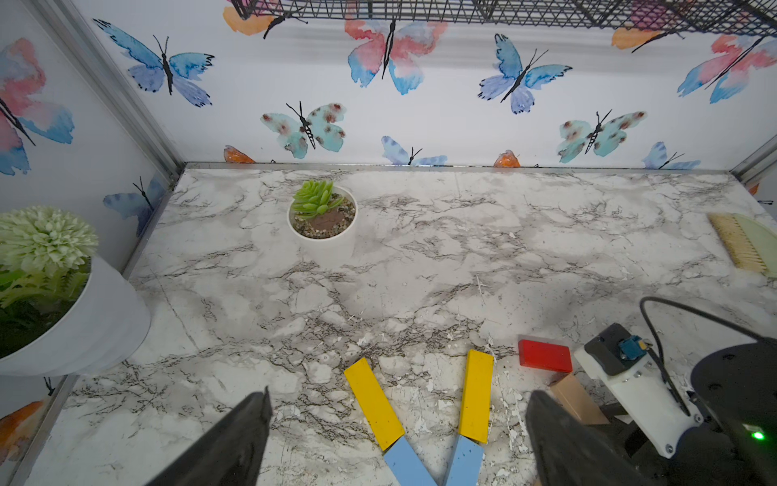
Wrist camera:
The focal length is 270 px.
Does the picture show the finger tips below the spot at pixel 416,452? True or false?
false

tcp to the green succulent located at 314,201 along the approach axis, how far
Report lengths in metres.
0.263m

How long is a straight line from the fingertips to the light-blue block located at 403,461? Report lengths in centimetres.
25.1cm

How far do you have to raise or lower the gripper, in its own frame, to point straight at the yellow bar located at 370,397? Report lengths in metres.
0.200m down

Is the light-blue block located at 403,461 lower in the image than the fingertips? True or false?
true

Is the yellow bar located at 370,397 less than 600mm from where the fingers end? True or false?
true

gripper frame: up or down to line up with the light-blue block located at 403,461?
down

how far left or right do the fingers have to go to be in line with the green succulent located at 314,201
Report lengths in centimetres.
9.7cm to the left

